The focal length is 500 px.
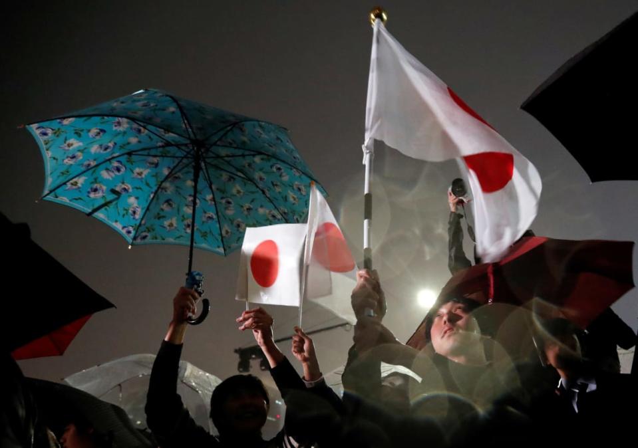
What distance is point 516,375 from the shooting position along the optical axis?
7.57 ft

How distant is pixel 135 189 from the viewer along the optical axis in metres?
4.76

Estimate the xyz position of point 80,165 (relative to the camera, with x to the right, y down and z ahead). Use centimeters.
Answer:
(-217, -53, 458)

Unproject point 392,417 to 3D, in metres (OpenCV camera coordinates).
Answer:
(0.29, 0.77, 2.01)

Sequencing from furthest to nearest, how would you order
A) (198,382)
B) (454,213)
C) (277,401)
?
(277,401) > (198,382) > (454,213)

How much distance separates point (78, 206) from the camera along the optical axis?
15.3ft

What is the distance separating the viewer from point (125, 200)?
480 centimetres

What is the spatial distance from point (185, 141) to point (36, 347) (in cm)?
212

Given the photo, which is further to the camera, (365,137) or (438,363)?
(365,137)

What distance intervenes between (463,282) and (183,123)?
2.77m

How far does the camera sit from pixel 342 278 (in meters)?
3.81

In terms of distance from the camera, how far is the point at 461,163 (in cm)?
283

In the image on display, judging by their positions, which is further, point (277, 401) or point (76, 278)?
point (277, 401)

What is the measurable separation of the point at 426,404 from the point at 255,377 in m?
1.21

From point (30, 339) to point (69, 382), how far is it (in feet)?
16.6

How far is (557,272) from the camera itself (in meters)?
3.02

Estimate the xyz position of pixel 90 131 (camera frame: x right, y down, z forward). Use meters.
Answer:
(-2.04, -0.82, 4.49)

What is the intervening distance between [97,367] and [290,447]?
18.0 feet

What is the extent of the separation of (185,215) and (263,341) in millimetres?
2265

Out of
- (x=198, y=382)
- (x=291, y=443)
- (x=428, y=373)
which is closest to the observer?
(x=428, y=373)

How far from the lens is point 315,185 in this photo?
3936 mm

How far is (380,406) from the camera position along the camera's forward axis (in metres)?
2.02

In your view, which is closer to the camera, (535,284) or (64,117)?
(535,284)
